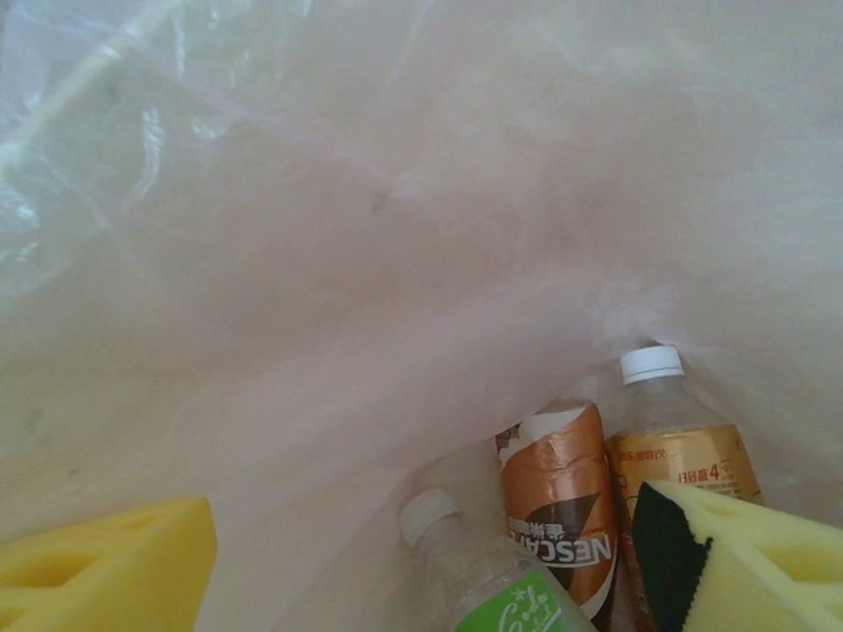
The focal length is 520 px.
[request] From the middle of the image, which direction, right or left, should a sideways sweep go so that it reaches the border having never met the white-capped bottle at column 673, row 448?
[reply] Left.
[request] Shifting the gripper to the camera's left: is that moving closer to the white-capped bottle at column 673, row 448?
[reply] No.
